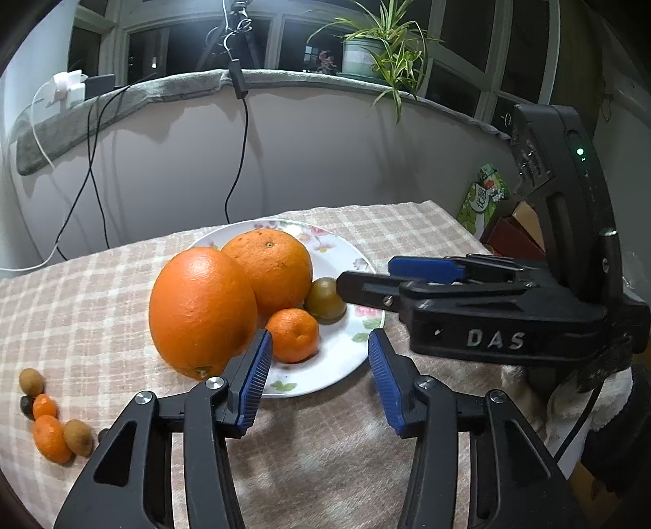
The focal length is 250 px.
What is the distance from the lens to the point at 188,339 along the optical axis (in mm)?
98

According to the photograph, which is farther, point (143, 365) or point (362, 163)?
point (362, 163)

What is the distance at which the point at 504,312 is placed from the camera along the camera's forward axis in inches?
2.64

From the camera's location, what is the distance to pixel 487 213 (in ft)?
2.114

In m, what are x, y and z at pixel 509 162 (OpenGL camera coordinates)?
(0.721, 0.415, -0.687)

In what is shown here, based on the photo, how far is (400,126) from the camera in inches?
18.03

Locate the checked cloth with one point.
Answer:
[102,285]

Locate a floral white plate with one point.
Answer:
(346, 358)

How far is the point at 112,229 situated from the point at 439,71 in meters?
1.724

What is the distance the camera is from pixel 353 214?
350mm

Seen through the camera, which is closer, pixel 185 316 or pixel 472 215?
pixel 185 316

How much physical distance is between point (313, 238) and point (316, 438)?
0.180 m

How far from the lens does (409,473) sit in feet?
0.387

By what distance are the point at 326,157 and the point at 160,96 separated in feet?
1.067

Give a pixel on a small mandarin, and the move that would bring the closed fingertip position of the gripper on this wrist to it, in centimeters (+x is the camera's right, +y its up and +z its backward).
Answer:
(293, 334), offset (-1.7, -0.6, -2.6)

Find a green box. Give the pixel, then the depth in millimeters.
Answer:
(482, 195), 643 millimeters

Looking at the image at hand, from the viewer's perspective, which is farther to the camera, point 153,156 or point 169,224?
point 169,224

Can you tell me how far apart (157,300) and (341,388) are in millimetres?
134

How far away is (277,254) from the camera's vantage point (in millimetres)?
172

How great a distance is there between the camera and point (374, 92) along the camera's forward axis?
1.247 feet

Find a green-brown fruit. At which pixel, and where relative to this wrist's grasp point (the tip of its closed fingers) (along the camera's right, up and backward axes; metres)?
[324,298], offset (0.003, 0.014, -0.057)

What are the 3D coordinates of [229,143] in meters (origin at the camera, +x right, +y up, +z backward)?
(-0.153, 0.212, -0.361)
